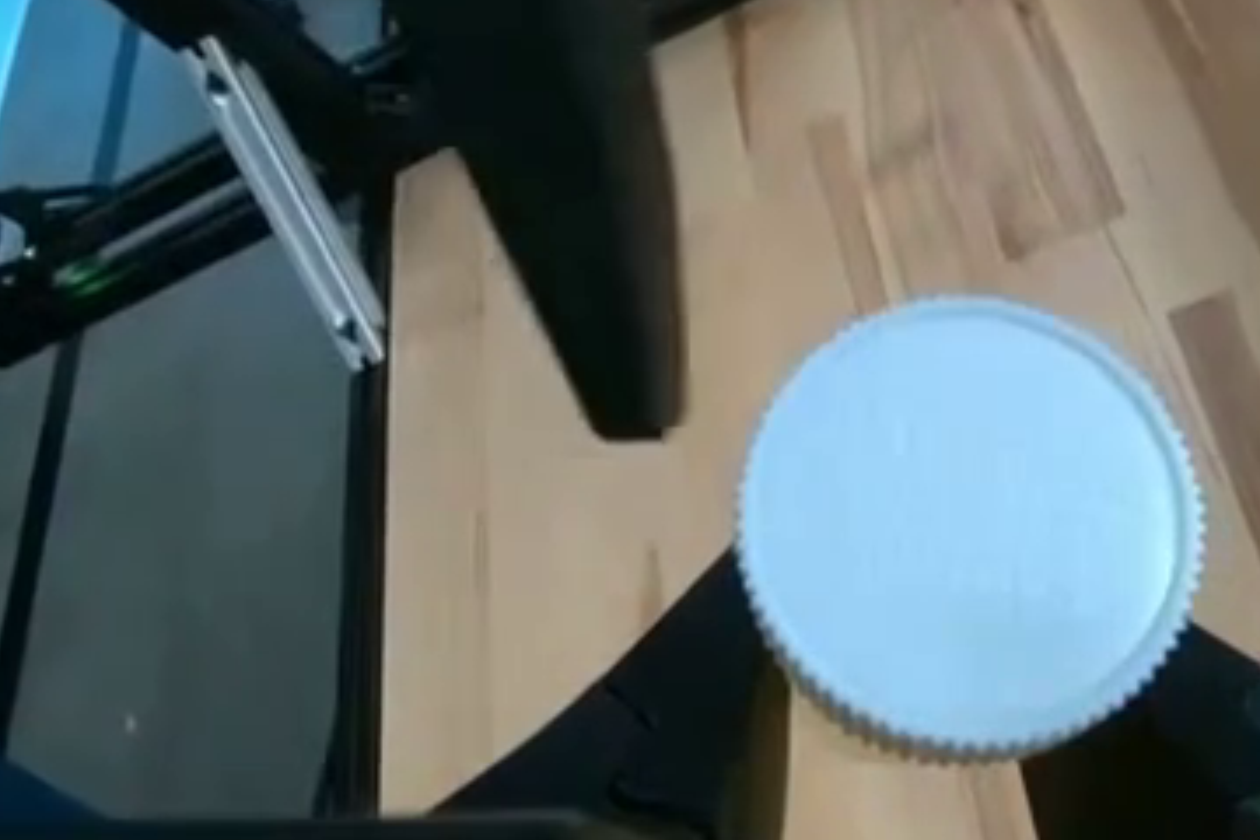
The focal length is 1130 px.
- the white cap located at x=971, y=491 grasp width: 2.8cm.
